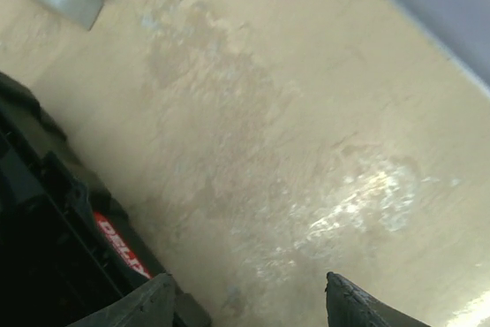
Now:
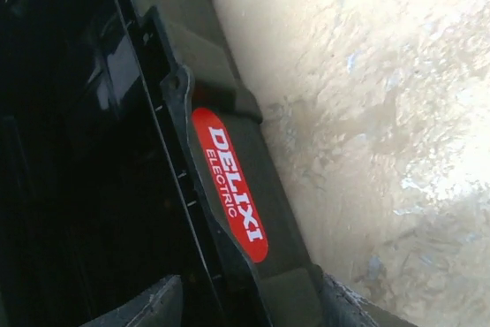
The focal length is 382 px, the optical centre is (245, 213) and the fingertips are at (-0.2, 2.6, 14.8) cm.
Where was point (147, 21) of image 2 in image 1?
[46, 161]
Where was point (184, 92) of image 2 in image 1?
[85, 197]
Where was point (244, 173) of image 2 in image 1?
[129, 247]
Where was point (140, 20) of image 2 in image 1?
[41, 161]
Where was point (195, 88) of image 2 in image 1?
[90, 195]
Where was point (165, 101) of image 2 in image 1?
[70, 205]
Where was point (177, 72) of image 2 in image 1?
[77, 186]
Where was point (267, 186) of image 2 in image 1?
[147, 256]
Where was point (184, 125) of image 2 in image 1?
[90, 217]
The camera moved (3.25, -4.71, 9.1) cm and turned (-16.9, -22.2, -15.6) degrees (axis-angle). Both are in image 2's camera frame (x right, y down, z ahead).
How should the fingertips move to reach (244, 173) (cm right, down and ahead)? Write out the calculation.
Same point in image 1: (129, 247)
Lens distortion: small
Corrected for the turn = (129, 247) rotated by (16.9, 22.2, 15.6) degrees = (290, 122)
Shift in y = 122 − 173 = -51 px
Pixels from centre = 122 − 213 = -91 px
Depth = (focal length × move down − pixels from centre × move ahead) / shift = (382 × (-4.71) − (-91) × 9.1) / (-51) = (-1799.22 − (-828.1)) / (-51) = -971.12 / (-51) = 19.0 cm
Right of the camera = (x − centre x) × depth / focal length = (244 − 245) × 19.0 / 382 = 0.0 cm
Down from the camera = (y − centre y) × depth / focal length = (173 − 213) × 19.0 / 382 = -2.0 cm
Offset = (right, down, depth) − fingertips = (0.0, -2.0, 19.0) − (-0.2, 2.6, 14.8) = (0.2, -4.6, 4.2) cm
Would the fingertips close on that exact spot? no
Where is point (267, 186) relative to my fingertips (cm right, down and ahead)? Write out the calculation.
Same point in image 1: (147, 256)
Lens distortion: small
Corrected for the turn = (147, 256) rotated by (16.9, 22.2, 15.6) degrees = (304, 135)
Shift in y = 135 − 186 = -51 px
Pixels from centre = 135 − 213 = -78 px
Depth = (focal length × move down − pixels from centre × move ahead) / shift = (382 × (-4.71) − (-78) × 9.1) / (-51) = (-1799.22 − (-709.8)) / (-51) = -1089.42 / (-51) = 21.4 cm
Right of the camera = (x − centre x) × depth / focal length = (267 − 245) × 21.4 / 382 = 1.2 cm
Down from the camera = (y − centre y) × depth / focal length = (186 − 213) × 21.4 / 382 = -1.5 cm
Offset = (right, down, depth) − fingertips = (1.2, -1.5, 21.4) − (-0.2, 2.6, 14.8) = (1.4, -4.1, 6.6) cm
Would the fingertips close on that exact spot? no
